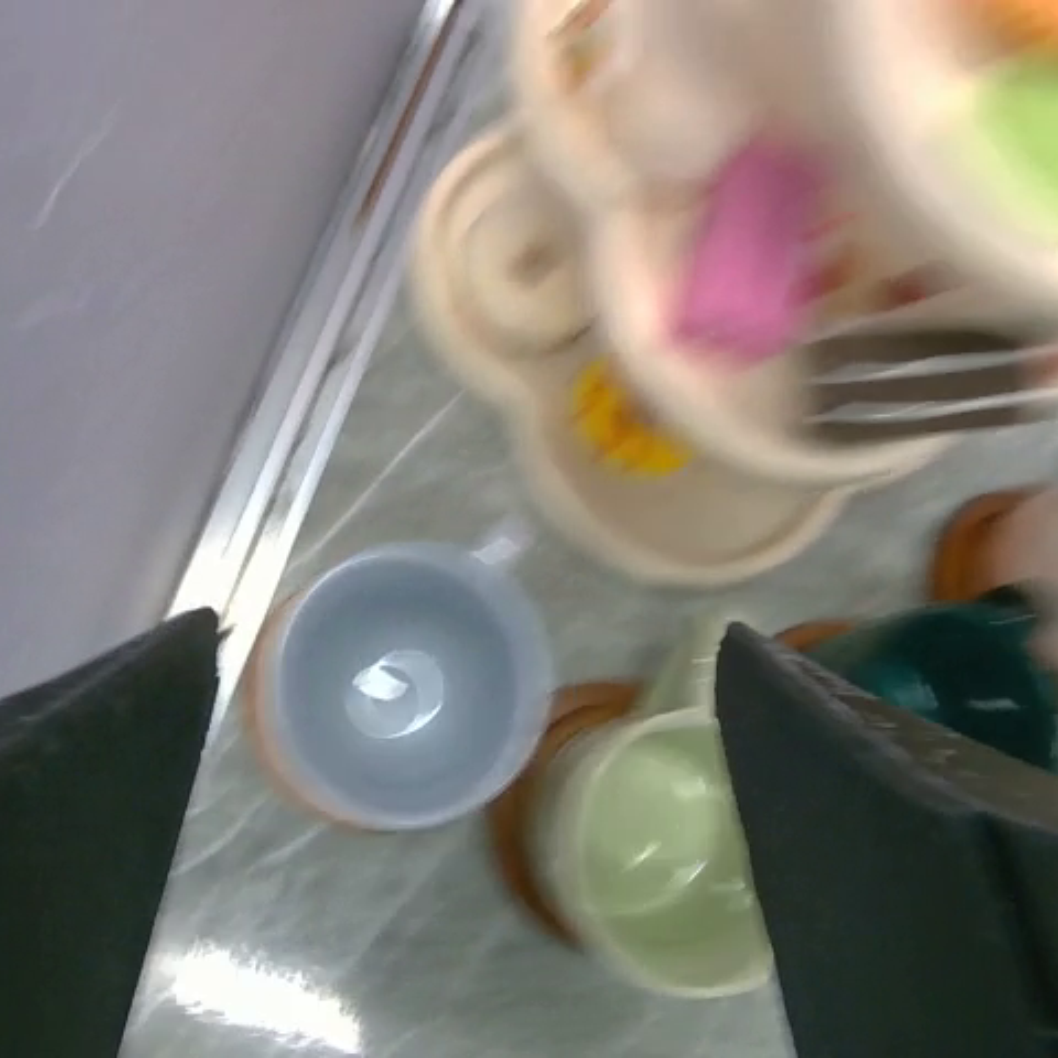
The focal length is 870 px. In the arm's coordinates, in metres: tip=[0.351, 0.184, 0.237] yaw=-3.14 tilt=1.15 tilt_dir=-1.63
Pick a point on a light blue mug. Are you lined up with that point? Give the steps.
Light blue mug: pixel (397, 684)
Spot straight below the gripper: (419, 708)
Error right in the picture ≈ -0.008 m
Error up in the picture ≈ 0.009 m
Picture right, in the arm's axes = (cos(yaw), sin(yaw)) = (cos(-3.14), sin(-3.14)) = (-1.000, -0.002)
Picture up, in the arm's axes = (-sin(yaw), cos(yaw)) = (0.002, -1.000)
Move = error right × picture right + error up × picture up = -0.008 × (-1.000, -0.002) + 0.009 × (0.002, -1.000) = (0.008, -0.009) m
Goal = tip + move = (0.351, 0.184) + (0.008, -0.009) = (0.359, 0.175) m
Length of the move = √(0.008² + (-0.009)²) = 0.012 m
Lined up (within 0.02 m)? 0.012 < 0.02, so yes
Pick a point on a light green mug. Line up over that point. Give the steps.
Light green mug: pixel (668, 849)
Spot straight below the gripper: (419, 708)
Error right in the picture ≈ 0.097 m
Error up in the picture ≈ -0.050 m
Picture right, in the arm's axes = (cos(yaw), sin(yaw)) = (cos(-3.14), sin(-3.14)) = (-1.000, -0.002)
Picture up, in the arm's axes = (-sin(yaw), cos(yaw)) = (0.002, -1.000)
Move = error right × picture right + error up × picture up = 0.097 × (-1.000, -0.002) + (-0.050) × (0.002, -1.000) = (-0.097, 0.050) m
Goal = tip + move = (0.351, 0.184) + (-0.097, 0.050) = (0.254, 0.234) m
Length of the move = √((-0.097)² + 0.050²) = 0.109 m
Already lined up (within 0.02 m)? 0.109 ≥ 0.02, so no
